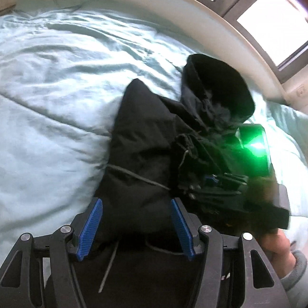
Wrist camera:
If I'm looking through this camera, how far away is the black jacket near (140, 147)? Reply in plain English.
Depth: 17.9 centimetres.

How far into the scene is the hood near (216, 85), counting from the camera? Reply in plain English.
Roughly 32.6 centimetres from the viewpoint.

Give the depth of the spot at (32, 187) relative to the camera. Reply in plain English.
That's 12.1 centimetres.

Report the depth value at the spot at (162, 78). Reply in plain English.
Around 29.8 centimetres.

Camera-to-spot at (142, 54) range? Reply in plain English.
About 29.1 centimetres from the camera.

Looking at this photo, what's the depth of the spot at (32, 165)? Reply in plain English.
Approximately 12.8 centimetres.

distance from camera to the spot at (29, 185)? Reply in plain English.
That's 12.0 centimetres.

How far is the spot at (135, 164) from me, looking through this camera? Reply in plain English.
That's 17.3 centimetres.

